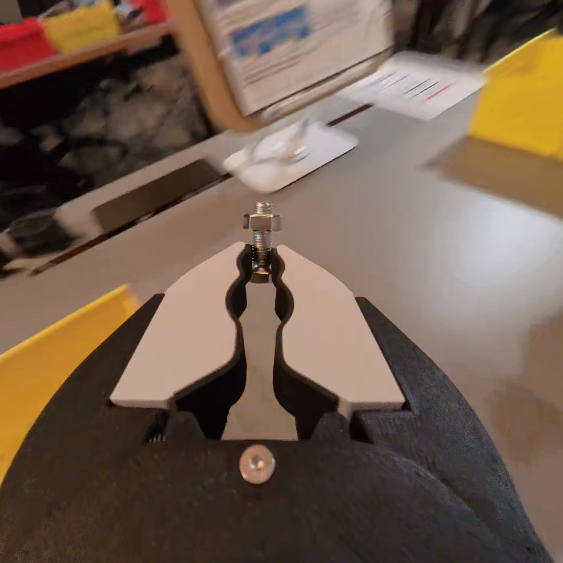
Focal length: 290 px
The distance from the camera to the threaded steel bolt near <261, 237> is 5.2 inches.
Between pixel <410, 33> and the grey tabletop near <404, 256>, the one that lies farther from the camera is pixel <410, 33>.
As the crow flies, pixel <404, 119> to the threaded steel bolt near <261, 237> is 25.1 inches.
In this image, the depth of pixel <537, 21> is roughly 99.1 inches.
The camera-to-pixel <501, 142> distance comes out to 20.6 inches.
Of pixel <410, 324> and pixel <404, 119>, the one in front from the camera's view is pixel <410, 324>.
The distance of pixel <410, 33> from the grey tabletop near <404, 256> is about 153.3 inches.
